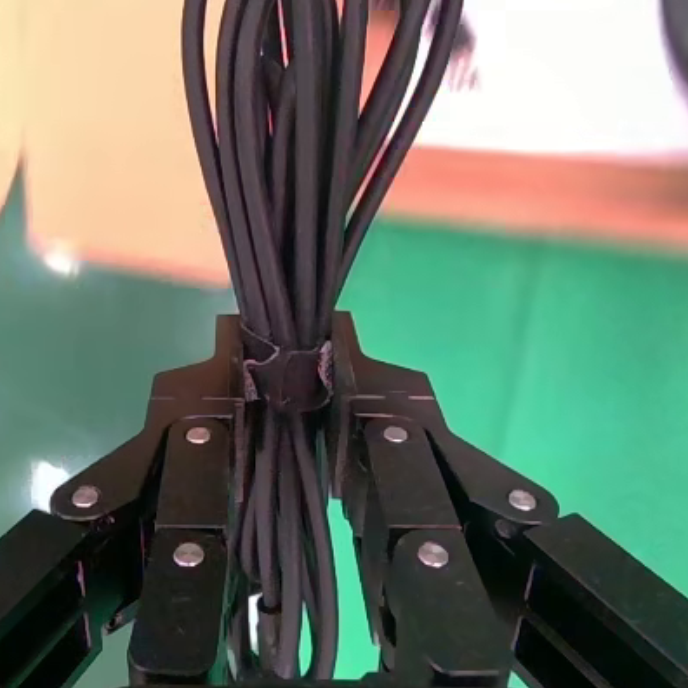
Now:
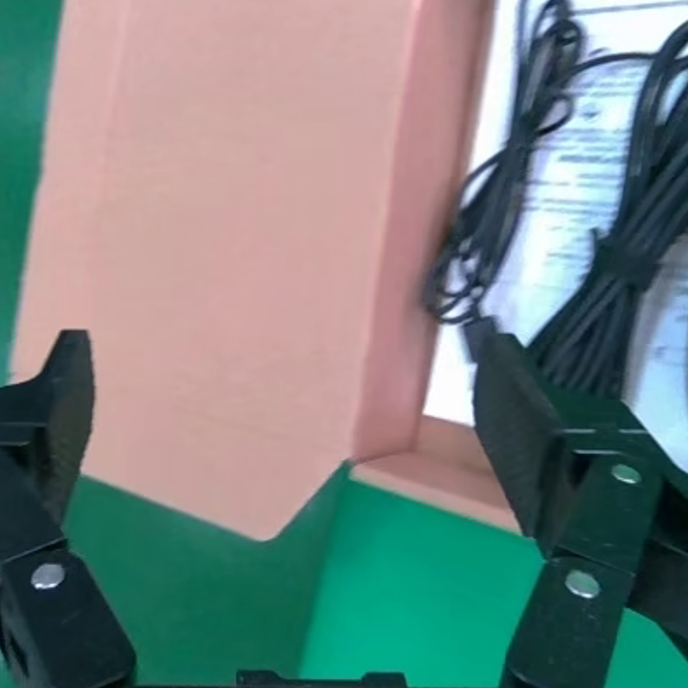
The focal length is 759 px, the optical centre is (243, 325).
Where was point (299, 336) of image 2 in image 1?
hidden
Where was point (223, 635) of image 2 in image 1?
hidden
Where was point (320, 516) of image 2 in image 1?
hidden
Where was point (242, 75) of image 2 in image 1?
out of view
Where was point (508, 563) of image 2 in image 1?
[491, 284]
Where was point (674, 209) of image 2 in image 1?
out of view
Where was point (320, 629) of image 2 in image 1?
hidden
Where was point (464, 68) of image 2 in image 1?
out of view
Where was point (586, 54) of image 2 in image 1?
out of view
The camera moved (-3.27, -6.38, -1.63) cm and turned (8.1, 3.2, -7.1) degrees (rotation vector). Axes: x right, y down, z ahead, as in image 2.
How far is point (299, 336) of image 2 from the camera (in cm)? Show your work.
Same point in image 1: hidden, so can't triangulate
Depth ≈ 34.4 cm
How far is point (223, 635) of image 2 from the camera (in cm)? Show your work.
Same point in image 1: hidden, so can't triangulate
Depth ≈ 42.2 cm
